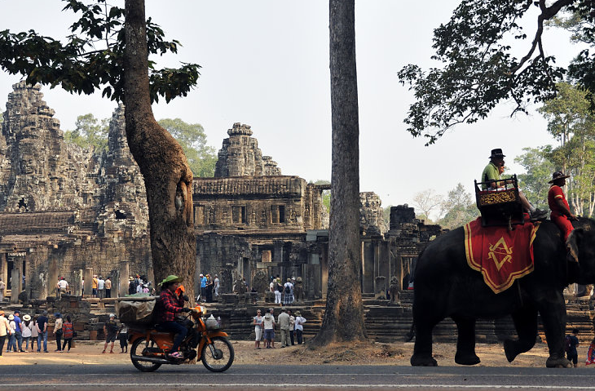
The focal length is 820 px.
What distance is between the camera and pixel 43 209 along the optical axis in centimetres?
5937

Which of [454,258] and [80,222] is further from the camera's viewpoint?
[80,222]

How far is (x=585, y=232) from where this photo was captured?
38.4 ft

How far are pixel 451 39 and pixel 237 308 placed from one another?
50.2 feet

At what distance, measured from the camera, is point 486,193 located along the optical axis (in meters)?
11.4

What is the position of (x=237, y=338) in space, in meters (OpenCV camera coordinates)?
(-2.27, 5.41, 31.22)

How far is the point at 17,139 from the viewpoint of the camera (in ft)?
205

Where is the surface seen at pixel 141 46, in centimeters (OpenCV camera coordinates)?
(-285, -271, 1510)

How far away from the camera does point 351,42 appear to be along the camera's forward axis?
20.7m

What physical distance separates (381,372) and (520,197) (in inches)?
121

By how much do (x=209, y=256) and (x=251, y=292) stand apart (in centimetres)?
1175

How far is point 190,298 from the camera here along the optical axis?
13841 millimetres

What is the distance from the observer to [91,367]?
1236 centimetres

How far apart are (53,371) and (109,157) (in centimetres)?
4695

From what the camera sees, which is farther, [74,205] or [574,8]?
[74,205]

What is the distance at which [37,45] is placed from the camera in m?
15.8

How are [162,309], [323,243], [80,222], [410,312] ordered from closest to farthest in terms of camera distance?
[162,309]
[410,312]
[323,243]
[80,222]

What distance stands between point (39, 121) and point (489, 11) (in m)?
47.9

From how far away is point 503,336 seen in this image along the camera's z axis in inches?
1051

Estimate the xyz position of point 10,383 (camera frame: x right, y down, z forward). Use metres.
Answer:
(-3.67, 2.40, 10.56)

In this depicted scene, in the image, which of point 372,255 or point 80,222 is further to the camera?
point 80,222

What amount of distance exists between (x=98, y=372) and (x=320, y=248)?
99.8 ft

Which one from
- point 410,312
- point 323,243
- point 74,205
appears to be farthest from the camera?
point 74,205
